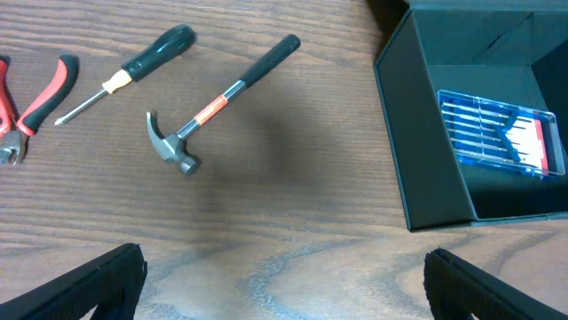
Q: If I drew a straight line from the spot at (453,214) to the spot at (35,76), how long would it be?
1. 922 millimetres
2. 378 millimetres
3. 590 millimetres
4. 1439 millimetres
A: 2.
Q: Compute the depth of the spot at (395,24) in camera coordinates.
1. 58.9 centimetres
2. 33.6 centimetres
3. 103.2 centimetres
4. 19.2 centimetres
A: 2.
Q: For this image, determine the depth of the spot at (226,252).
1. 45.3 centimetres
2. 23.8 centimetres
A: 2.
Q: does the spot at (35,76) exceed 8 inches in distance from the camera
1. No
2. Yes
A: 2.
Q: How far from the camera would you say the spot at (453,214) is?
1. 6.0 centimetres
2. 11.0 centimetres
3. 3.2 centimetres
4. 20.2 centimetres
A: 4.
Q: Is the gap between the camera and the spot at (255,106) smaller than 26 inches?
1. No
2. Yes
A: 2.
